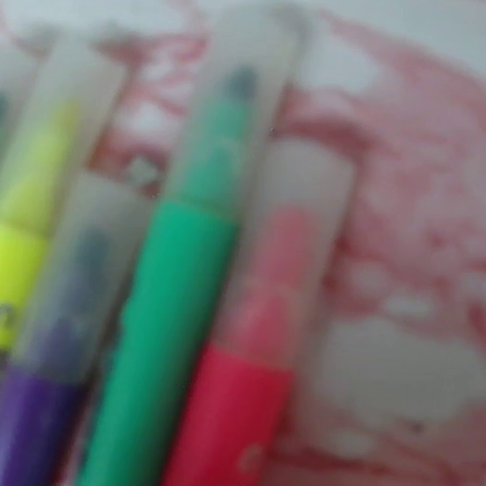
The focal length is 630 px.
Query: From the camera's view, to catch the yellow pen at column 76, row 90 before it topples sideways into the translucent pen cap at column 305, row 183, put the support on its right or left side?
A: left
B: right
Result: B
Query: Which way would a fan aimed from the yellow pen at column 76, row 90 at the pink pen at column 247, row 362 push the air, right or left as seen by the camera?
A: right
B: left
Result: A
